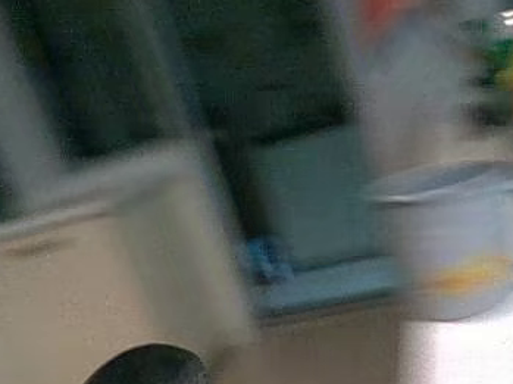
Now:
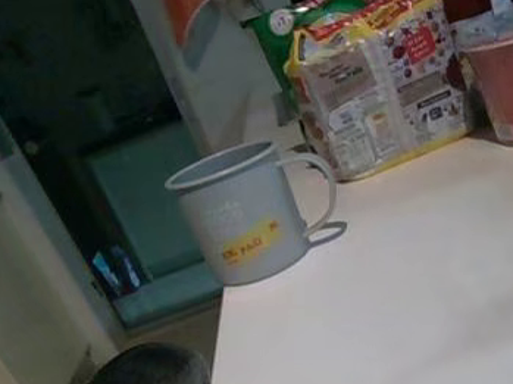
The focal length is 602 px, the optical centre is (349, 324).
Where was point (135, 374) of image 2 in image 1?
on the gripper
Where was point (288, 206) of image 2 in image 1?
out of view
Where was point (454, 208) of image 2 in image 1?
out of view
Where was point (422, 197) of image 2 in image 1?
out of view
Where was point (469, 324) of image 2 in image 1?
out of view
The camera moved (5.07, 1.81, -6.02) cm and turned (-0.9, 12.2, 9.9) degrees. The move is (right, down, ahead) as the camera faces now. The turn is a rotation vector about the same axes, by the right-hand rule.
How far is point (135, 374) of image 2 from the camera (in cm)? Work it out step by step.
In image 1: it moves with the camera, so can't triangulate
Depth by eye ~ 8.0 cm
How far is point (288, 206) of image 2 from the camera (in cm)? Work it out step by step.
In image 1: out of view, so can't triangulate
Depth by eye ~ 40.7 cm
